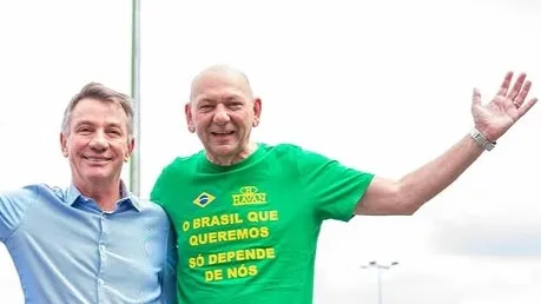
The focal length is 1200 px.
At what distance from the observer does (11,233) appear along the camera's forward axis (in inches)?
163

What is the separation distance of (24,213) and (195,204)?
602mm

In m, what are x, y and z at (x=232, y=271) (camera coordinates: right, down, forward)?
(-0.13, 0.41, 4.10)

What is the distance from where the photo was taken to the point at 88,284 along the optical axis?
403 cm

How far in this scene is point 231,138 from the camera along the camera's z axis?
430cm

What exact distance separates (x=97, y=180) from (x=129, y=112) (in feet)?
1.01

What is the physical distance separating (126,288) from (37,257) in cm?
33

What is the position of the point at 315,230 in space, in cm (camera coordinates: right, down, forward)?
(16, 28, 430)

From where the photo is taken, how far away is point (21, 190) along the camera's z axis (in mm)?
4252

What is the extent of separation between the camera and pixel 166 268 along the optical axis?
14.1 ft

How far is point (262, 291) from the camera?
4.06m

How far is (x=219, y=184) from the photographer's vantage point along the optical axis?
429 cm

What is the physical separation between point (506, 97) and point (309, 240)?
0.90 m

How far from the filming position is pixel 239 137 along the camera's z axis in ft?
14.2

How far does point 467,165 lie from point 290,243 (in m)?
0.70

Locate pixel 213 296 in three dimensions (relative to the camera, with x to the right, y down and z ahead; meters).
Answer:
(-0.19, 0.49, 4.08)

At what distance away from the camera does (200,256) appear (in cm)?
417

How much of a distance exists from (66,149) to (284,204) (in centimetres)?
83
